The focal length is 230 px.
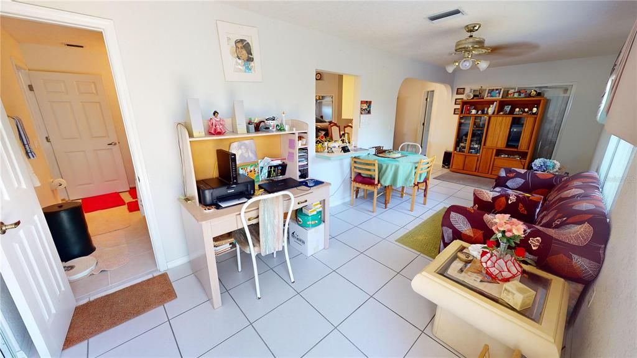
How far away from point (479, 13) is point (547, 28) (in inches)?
40.5

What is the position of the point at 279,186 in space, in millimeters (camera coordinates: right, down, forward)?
(-368, 71, 2209)

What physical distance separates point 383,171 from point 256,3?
2.44 m

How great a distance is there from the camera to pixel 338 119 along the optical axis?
611cm

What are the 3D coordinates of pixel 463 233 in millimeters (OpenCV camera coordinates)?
(1121, 422, 1801)

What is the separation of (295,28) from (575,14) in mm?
2577

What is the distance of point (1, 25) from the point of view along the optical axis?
2543 millimetres

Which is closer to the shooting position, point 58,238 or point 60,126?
point 58,238

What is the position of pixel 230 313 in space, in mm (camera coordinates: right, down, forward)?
(-660, 1007, 1749)

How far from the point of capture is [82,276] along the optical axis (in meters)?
2.11

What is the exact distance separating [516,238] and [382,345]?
1.03m

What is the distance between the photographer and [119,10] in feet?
5.35

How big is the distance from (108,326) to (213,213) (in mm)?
1038

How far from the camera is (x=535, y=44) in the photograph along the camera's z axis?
3.06 meters

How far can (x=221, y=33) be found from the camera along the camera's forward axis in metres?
2.05

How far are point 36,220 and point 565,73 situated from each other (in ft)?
22.8

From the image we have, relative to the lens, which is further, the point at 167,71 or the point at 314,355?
the point at 167,71

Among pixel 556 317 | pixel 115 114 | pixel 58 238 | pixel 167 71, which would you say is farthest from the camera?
pixel 115 114

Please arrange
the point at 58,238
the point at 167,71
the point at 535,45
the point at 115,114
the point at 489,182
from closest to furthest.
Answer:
the point at 167,71 → the point at 58,238 → the point at 535,45 → the point at 115,114 → the point at 489,182

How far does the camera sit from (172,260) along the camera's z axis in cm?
225

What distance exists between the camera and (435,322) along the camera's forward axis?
5.11 feet

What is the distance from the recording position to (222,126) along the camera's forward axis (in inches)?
77.5

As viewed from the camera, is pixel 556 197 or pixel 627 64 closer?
pixel 627 64
